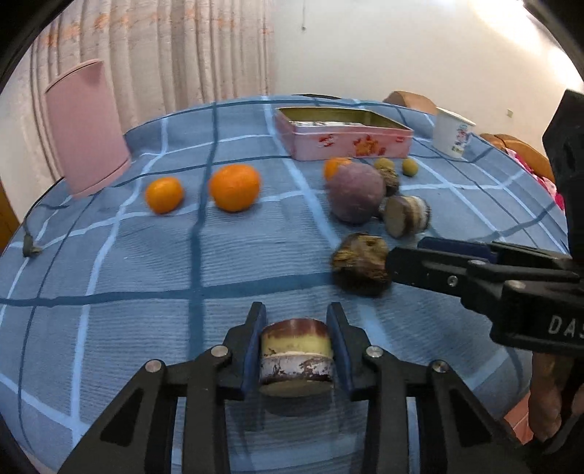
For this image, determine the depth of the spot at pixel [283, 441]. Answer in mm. Its depth is about 78 millimeters.
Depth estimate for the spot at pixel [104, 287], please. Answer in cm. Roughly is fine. Roughly 13 centimeters.
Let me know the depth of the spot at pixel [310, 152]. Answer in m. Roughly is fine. I'd estimate 0.27 meters.
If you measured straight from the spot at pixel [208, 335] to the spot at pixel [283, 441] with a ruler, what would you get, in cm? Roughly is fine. approx 7 centimeters
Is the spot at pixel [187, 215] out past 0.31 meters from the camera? No.
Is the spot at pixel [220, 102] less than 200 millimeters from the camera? No.
